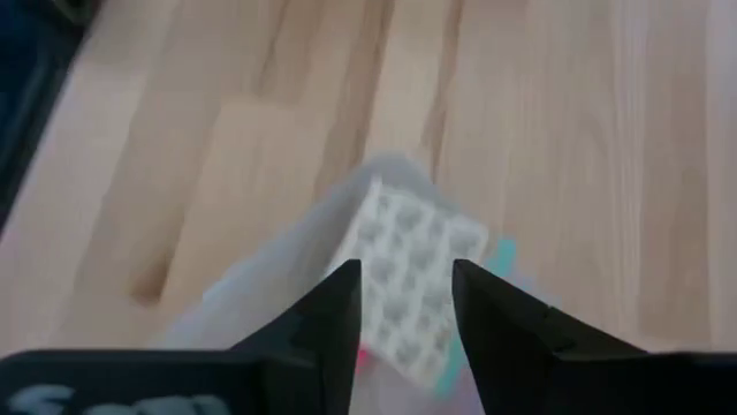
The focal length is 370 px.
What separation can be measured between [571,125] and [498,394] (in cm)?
22.4

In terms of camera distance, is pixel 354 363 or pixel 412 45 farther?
pixel 412 45

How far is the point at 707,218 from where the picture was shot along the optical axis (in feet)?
0.80

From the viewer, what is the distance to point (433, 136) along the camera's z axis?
23.7 cm

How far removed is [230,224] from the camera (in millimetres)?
214

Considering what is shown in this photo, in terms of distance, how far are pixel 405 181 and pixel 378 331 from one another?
96mm

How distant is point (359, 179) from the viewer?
22.7cm

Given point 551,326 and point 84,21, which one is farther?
point 84,21

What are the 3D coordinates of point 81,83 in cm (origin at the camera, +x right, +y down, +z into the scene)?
(-17.4, -7.6, 22.1)

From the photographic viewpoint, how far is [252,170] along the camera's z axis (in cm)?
22.2

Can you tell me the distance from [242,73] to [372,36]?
0.09 m

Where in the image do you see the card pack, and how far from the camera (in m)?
(409, 259), 0.181 m

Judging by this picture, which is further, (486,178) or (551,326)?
(486,178)

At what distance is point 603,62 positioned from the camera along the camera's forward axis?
0.26 m

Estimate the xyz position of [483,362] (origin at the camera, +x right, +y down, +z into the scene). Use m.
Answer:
(0.025, 0.035, 0.084)

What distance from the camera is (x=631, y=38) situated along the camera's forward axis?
0.876 ft

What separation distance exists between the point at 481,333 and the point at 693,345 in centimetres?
23.1

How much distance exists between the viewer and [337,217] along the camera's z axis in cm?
22.1
